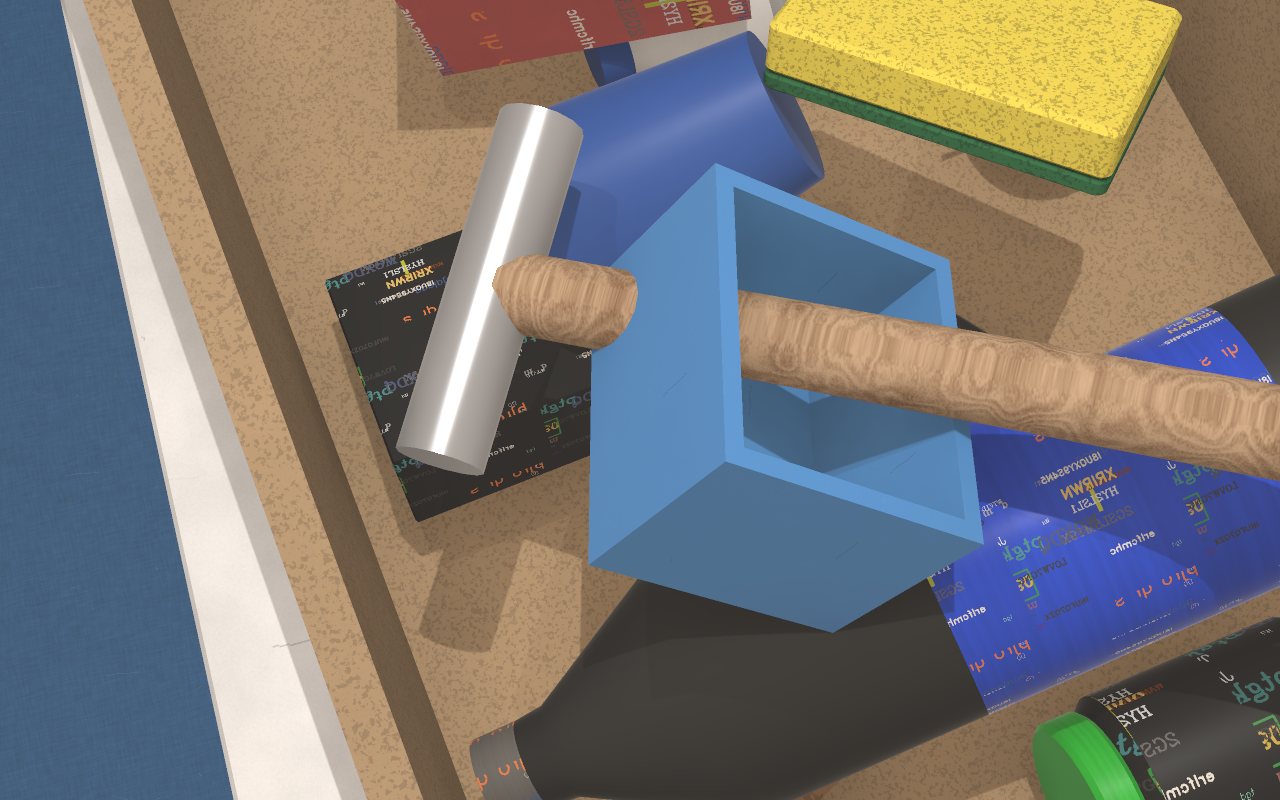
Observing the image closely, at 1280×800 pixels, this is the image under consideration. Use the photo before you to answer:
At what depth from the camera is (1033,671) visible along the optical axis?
52.0 cm

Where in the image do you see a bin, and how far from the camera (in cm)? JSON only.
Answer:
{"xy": [689, 420], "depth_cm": 44.8}

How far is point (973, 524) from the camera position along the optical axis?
466mm

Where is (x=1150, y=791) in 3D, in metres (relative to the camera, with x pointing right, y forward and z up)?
(0.168, 0.571, -0.129)

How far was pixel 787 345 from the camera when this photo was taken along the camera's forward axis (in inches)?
18.92

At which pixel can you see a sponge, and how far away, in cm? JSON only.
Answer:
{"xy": [985, 74], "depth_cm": 52.7}

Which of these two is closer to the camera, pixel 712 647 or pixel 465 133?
pixel 712 647

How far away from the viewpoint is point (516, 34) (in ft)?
2.145

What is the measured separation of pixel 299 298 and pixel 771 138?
0.226m

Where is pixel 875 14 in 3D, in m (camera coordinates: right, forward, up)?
(0.074, 0.546, 0.122)

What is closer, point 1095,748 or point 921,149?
point 1095,748

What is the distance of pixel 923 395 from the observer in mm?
471

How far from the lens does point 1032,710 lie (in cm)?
64.5

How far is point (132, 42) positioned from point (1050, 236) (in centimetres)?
38.1

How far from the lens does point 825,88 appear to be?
0.550 meters

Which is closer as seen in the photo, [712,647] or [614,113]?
[712,647]

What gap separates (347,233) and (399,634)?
178 mm

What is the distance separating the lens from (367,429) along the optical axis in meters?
0.674

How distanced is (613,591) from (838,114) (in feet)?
0.726
